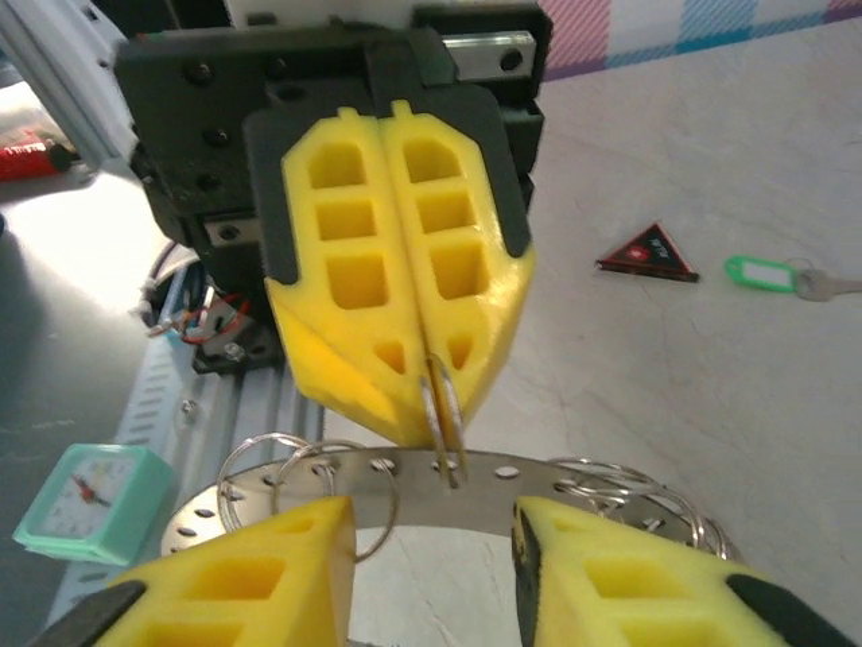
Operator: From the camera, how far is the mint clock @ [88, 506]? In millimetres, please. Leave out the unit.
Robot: 299
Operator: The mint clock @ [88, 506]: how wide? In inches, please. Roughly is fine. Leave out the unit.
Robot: 3
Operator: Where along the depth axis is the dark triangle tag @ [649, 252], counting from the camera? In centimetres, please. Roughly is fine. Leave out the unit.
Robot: 38
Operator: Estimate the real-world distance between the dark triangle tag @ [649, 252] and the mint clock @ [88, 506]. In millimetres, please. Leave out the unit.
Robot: 397
